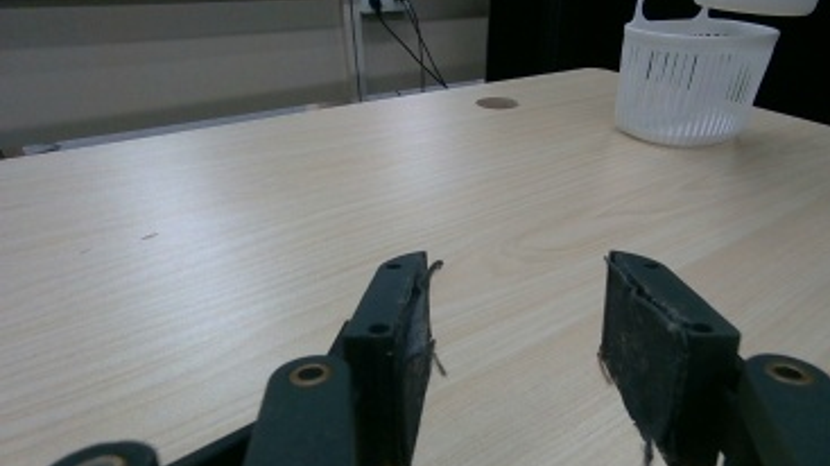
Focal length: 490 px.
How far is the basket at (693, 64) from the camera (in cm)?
43.2
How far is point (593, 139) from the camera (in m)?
0.467
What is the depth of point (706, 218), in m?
0.335
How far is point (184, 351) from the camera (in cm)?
21.0
